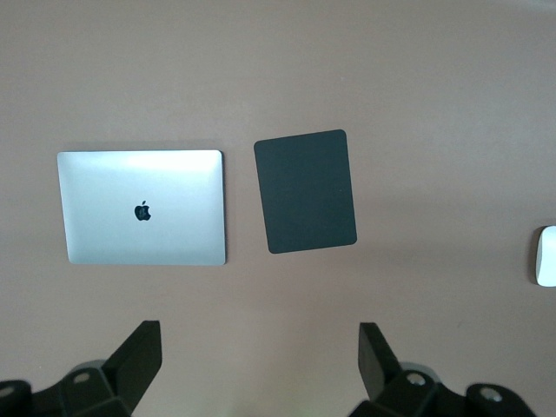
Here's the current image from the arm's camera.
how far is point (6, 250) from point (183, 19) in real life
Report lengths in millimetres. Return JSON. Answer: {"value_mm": 551}
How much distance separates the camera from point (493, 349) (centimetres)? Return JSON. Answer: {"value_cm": 64.5}
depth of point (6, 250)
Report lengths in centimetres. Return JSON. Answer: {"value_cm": 64.7}
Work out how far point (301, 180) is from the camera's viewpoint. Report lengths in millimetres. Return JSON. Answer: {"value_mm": 605}
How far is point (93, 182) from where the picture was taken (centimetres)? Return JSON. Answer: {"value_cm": 61.4}
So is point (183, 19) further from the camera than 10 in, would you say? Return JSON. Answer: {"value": true}
